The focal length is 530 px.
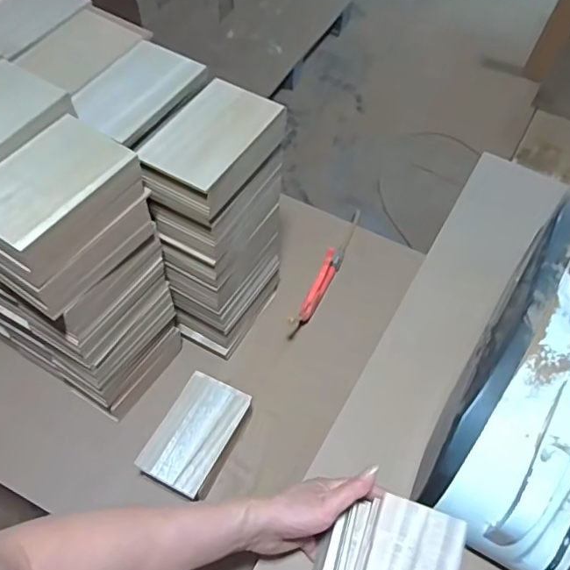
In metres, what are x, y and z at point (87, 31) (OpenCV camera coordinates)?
(-0.256, -0.314, 0.736)

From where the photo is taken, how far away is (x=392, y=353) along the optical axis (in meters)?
0.761

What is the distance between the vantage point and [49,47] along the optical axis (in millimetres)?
711

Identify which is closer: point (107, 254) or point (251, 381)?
point (107, 254)

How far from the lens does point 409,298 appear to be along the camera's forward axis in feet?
2.671

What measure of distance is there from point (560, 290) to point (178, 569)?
0.520m

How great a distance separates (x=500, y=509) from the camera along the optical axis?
542mm

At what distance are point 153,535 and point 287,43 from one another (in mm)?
2336

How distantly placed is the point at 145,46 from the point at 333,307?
0.556 metres

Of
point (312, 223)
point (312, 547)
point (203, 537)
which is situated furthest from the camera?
point (312, 223)

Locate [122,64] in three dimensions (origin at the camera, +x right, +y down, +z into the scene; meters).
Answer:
(-0.203, -0.261, 0.702)

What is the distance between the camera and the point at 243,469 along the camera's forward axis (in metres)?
0.768

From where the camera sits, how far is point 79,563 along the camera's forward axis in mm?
399

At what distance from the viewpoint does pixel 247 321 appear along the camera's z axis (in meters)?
0.914

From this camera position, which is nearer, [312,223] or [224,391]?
[224,391]

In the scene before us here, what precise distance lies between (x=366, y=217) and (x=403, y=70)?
0.977 m

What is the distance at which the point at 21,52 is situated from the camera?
694mm

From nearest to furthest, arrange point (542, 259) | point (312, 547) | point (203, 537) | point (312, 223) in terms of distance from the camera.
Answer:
point (203, 537)
point (312, 547)
point (542, 259)
point (312, 223)

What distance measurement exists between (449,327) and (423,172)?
5.099 feet

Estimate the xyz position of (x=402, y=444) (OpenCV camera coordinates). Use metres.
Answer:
(0.155, 0.217, 0.679)

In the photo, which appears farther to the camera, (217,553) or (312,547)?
(312,547)

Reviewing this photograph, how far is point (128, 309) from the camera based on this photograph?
69.6cm

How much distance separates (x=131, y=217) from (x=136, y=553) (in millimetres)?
362
